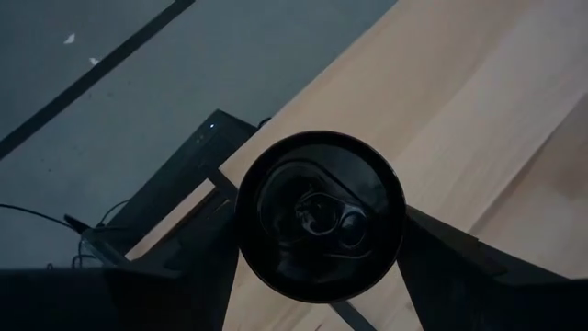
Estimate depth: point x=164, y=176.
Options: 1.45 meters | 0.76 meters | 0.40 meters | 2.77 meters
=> 0.76 meters
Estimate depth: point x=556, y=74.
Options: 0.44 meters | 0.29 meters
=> 0.29 meters
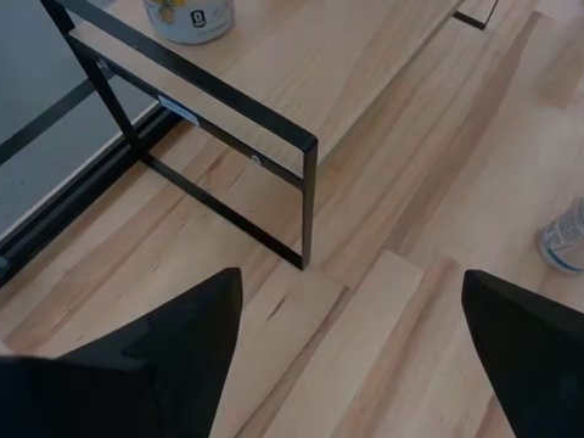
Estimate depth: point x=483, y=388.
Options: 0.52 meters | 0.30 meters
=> 0.30 meters
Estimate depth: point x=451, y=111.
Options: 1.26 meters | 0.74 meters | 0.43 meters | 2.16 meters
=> 0.43 meters
